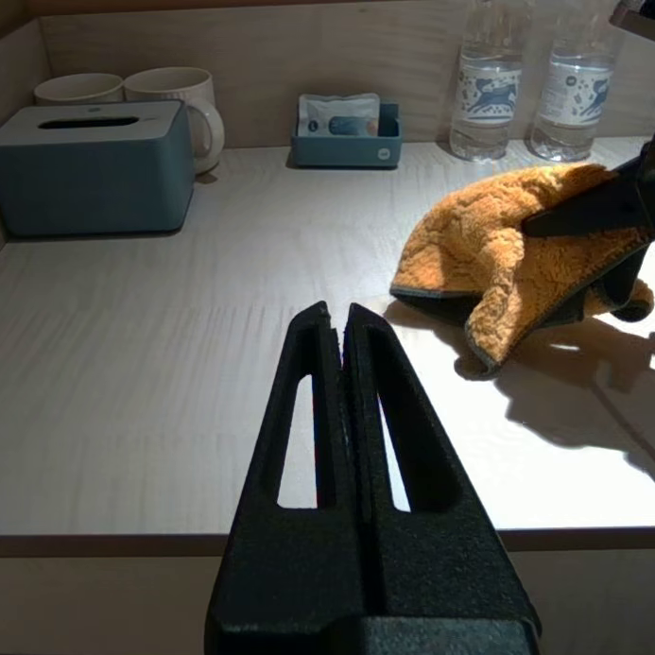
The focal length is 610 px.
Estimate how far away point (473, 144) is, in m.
0.662
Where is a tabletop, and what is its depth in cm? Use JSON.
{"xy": [101, 377], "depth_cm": 41.2}
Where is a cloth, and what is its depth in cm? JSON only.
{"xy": [508, 247], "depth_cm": 37.8}
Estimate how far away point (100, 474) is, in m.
0.346
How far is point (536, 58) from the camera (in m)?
0.636
